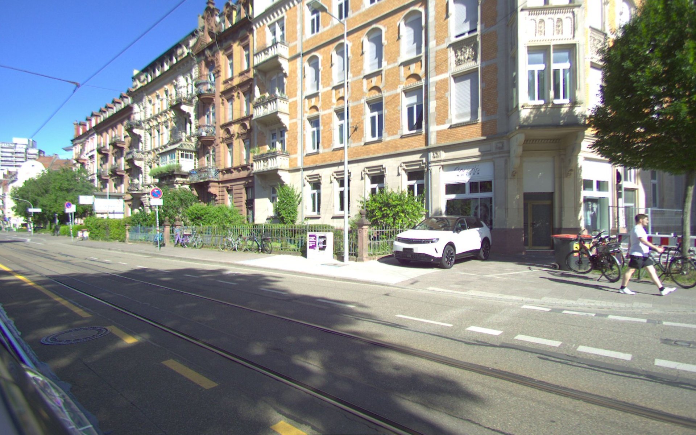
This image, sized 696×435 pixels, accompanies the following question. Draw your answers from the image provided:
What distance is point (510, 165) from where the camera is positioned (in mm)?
15211

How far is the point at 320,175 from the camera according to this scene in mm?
22895

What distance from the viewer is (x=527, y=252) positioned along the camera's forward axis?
48.3 ft

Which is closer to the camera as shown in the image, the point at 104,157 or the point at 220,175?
the point at 220,175

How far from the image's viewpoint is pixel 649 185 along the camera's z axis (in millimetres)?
18040

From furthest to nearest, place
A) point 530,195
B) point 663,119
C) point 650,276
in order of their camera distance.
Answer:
1. point 530,195
2. point 663,119
3. point 650,276

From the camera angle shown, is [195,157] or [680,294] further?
[195,157]

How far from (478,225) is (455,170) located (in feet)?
15.2

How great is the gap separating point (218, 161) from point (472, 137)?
22233mm

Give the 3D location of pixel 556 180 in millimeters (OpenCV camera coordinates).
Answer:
(9049, -1461, 15332)

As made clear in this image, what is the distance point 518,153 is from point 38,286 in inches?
640

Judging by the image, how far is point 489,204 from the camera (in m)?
16.5

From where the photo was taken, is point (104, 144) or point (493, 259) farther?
point (104, 144)

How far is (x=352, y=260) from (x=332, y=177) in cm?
1027

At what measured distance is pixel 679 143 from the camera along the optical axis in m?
9.01

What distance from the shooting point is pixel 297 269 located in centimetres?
1145

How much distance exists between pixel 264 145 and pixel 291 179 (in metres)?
4.13

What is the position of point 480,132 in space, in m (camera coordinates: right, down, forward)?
(6.14, -3.62, 16.14)

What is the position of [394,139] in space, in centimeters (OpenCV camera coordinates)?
(274, -399, 1925)

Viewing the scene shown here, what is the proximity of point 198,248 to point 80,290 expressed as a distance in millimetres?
12077

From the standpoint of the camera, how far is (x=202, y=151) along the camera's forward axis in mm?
33021

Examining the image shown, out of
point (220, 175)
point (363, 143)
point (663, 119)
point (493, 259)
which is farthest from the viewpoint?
point (220, 175)

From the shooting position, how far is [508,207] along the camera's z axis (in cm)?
1538
